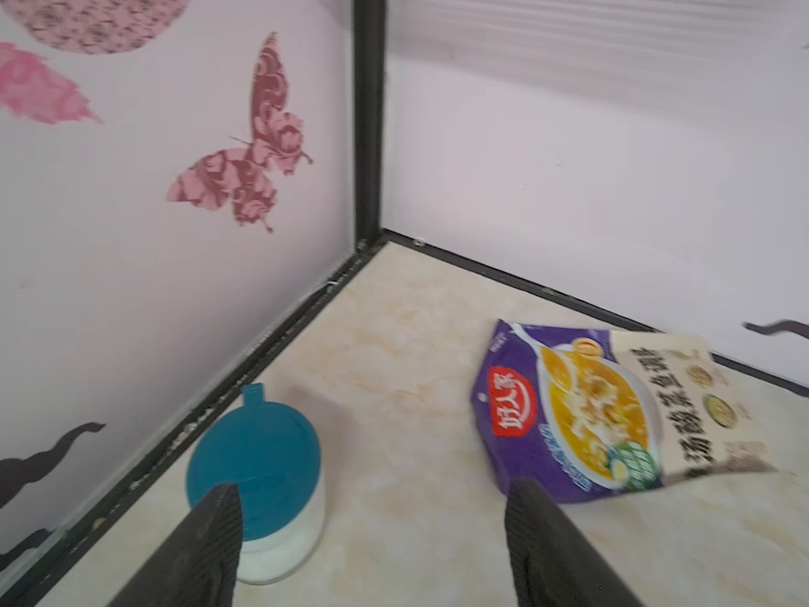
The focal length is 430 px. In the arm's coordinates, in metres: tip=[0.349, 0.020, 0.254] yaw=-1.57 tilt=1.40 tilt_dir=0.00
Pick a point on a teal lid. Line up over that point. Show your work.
Teal lid: pixel (256, 469)
Spot straight below the gripper: below the image
Gap right in the image: about -0.068 m
Gap up in the image: about 0.100 m
Image right, in the arm's axes = (cos(yaw), sin(yaw)) = (cos(-1.57), sin(-1.57)) = (0.001, -1.000)
Image up, in the arm's axes = (-sin(yaw), cos(yaw)) = (1.000, 0.001)
Move = gap right * image right + gap up * image up = -0.068 * (0.001, -1.000) + 0.100 * (1.000, 0.001) = (0.100, 0.068) m
Goal = tip + move = (0.349, 0.020) + (0.100, 0.068) = (0.449, 0.088) m
Length of the move = sqrt(0.100^2 + 0.068^2) = 0.121 m
Lined up to begin with (within 0.02 m)? 0.121 >= 0.02, so no
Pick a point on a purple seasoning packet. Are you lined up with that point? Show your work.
Purple seasoning packet: pixel (607, 411)
Spot straight below the gripper: below the image
Gap right in the image: about 0.216 m
Gap up in the image: about 0.186 m
Image right, in the arm's axes = (cos(yaw), sin(yaw)) = (cos(-1.57), sin(-1.57)) = (0.001, -1.000)
Image up, in the arm's axes = (-sin(yaw), cos(yaw)) = (1.000, 0.001)
Move = gap right * image right + gap up * image up = 0.216 * (0.001, -1.000) + 0.186 * (1.000, 0.001) = (0.186, -0.216) m
Goal = tip + move = (0.349, 0.020) + (0.186, -0.216) = (0.535, -0.196) m
Length of the move = sqrt(0.186^2 + (-0.216)^2) = 0.285 m
Lined up (within 0.02 m)? 0.285 >= 0.02, so no
